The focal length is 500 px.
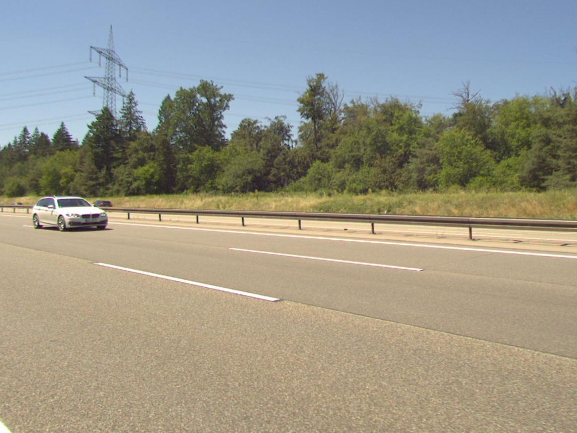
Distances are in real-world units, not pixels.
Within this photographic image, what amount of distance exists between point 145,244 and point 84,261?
413cm

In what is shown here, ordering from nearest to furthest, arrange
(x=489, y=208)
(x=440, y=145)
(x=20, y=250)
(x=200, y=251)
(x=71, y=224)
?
(x=200, y=251)
(x=20, y=250)
(x=71, y=224)
(x=489, y=208)
(x=440, y=145)

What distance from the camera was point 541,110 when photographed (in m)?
58.8

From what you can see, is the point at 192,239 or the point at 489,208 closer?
the point at 192,239

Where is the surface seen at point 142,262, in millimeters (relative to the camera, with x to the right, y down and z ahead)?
(-3336, 1024, 11914)

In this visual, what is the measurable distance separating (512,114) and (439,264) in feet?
219

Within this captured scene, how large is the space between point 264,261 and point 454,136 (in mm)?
53958

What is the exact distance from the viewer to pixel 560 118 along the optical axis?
56406 millimetres

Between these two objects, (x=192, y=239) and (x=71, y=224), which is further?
(x=71, y=224)

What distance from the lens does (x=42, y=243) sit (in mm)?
17367

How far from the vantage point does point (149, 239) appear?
60.8 feet

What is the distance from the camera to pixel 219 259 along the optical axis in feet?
39.8

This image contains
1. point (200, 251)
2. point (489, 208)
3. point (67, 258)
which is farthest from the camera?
point (489, 208)

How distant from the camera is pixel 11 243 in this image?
1756 centimetres

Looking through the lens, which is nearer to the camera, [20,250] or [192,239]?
[20,250]

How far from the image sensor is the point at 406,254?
40.6 feet

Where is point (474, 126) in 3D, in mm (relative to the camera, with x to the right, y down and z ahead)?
(28341, -13307, 74689)

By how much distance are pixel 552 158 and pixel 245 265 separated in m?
55.4

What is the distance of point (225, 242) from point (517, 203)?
92.8 ft

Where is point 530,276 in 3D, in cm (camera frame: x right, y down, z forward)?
(425, 103, 870)

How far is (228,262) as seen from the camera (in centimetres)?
1157

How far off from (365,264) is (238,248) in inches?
193

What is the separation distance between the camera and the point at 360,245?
49.6 feet
